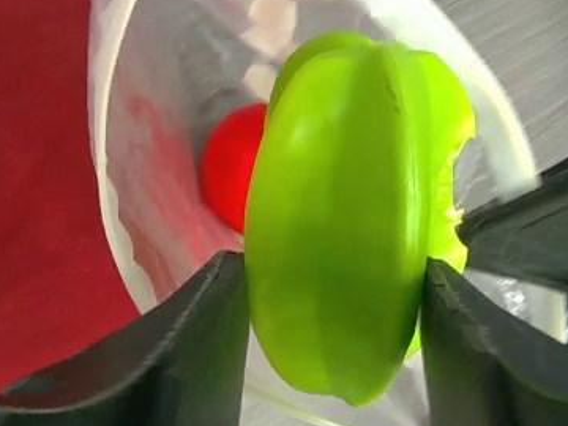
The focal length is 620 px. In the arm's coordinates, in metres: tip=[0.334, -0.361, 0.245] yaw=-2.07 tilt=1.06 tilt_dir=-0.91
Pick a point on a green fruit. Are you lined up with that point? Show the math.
Green fruit: at (371, 120)
Going straight down, the gripper lands at: (333, 270)
Gap right in the picture ≈ -0.009 m (measured parallel to the ground, though from here the point appears right of the landing spot)
Gap up in the picture ≈ 0.031 m
Picture right, in the arm's axes = (cos(yaw), sin(yaw)) = (cos(-2.07), sin(-2.07)) = (-0.479, -0.878)
Picture up, in the arm's axes = (-sin(yaw), cos(yaw)) = (0.878, -0.479)
Move = gap right × picture right + gap up × picture up = -0.009 × (-0.479, -0.878) + 0.031 × (0.878, -0.479) = (0.032, -0.007) m
Target = tip + move = (0.334, -0.361) + (0.032, -0.007) = (0.366, -0.368) m
Length of the move = √(0.032² + (-0.007)²) = 0.033 m
Lined up (within 0.02 m)? 0.033 ≥ 0.02, so no
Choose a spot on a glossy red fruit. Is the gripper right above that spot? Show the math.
Glossy red fruit: at (231, 147)
Going straight down, the gripper lands at: (333, 270)
Gap right in the picture ≈ 0.059 m (measured parallel to the ground, though from here the point appears left of the landing spot)
Gap up in the picture ≈ 0.054 m
Picture right, in the arm's axes = (cos(yaw), sin(yaw)) = (cos(-2.07), sin(-2.07)) = (-0.479, -0.878)
Picture up, in the arm's axes = (-sin(yaw), cos(yaw)) = (0.878, -0.479)
Move = gap right × picture right + gap up × picture up = 0.059 × (-0.479, -0.878) + 0.054 × (0.878, -0.479) = (0.019, -0.078) m
Target = tip + move = (0.334, -0.361) + (0.019, -0.078) = (0.353, -0.439) m
Length of the move = √(0.019² + (-0.078)²) = 0.080 m
Lined up (within 0.02 m)? 0.080 ≥ 0.02, so no
